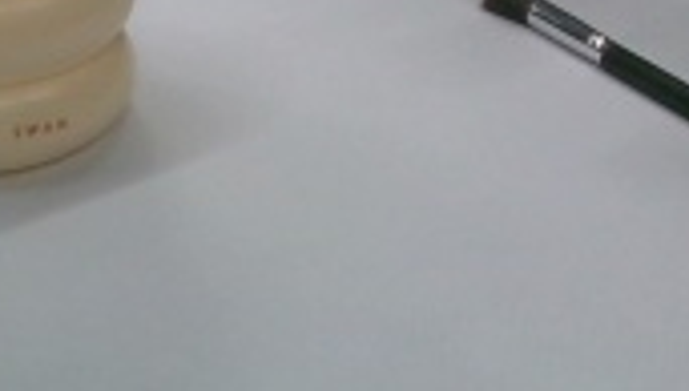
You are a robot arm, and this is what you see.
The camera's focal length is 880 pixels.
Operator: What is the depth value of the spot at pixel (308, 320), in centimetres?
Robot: Around 24.3cm.
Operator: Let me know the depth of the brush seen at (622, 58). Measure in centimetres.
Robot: 38.4cm from the camera.
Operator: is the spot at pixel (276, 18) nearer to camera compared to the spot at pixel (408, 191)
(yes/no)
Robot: No
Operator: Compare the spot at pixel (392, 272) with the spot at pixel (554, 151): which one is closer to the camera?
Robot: It looks like the spot at pixel (392, 272) is nearer.
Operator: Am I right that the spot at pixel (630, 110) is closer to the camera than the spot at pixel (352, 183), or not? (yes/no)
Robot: No
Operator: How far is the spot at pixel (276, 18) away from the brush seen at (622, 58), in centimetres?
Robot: 15.4cm
